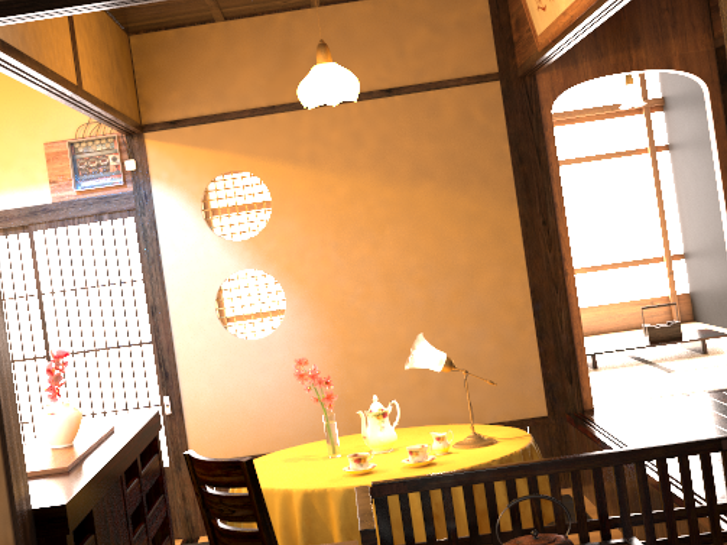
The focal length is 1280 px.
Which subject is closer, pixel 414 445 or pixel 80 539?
pixel 80 539

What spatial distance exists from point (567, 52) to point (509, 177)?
806 millimetres

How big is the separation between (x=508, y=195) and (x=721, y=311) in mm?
4108

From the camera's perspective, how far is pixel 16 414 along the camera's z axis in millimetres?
3816

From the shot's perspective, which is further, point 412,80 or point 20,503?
point 412,80

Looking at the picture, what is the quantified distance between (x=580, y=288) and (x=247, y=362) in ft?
30.0

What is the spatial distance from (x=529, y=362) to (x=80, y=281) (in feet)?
11.8

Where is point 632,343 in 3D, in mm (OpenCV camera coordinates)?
(2009, 529, 9830)

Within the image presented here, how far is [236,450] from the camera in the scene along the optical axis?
7.65 meters

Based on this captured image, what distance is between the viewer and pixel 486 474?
3732mm

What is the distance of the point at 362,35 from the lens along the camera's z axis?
761 centimetres

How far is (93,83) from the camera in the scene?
608 centimetres

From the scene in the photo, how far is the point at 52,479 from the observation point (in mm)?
4361

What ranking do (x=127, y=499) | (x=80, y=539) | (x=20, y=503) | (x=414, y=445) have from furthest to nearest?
(x=414, y=445), (x=127, y=499), (x=80, y=539), (x=20, y=503)

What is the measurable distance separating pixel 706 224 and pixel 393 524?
6.89 metres

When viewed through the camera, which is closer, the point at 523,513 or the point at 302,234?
the point at 523,513

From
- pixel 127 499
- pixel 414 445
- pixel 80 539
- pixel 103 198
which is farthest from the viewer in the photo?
pixel 103 198

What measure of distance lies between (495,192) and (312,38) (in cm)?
142

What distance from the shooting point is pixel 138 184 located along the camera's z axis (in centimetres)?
759

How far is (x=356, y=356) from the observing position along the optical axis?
25.1ft

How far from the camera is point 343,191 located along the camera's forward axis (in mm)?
7632

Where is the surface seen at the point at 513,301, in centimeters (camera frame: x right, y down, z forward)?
(88, 17, 768)

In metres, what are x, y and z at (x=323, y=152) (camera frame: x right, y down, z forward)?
(-0.24, -0.72, 7.62)
